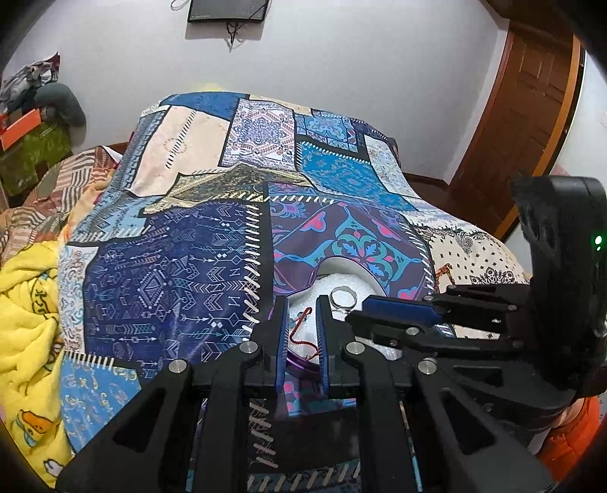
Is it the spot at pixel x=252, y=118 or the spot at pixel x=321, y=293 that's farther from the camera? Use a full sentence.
Depth comparison of the spot at pixel x=252, y=118 and the spot at pixel x=321, y=293: the farther is the spot at pixel x=252, y=118.

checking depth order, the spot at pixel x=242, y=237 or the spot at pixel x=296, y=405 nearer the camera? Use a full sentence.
The nearer to the camera, of the spot at pixel x=242, y=237 and the spot at pixel x=296, y=405, is the spot at pixel x=296, y=405.

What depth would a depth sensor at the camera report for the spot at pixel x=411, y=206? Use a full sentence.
In camera coordinates, the spot at pixel x=411, y=206 has a depth of 49.4 centimetres.

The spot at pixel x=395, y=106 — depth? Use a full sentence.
Along the camera's viewing axis, the spot at pixel x=395, y=106 is 135.2 centimetres out.

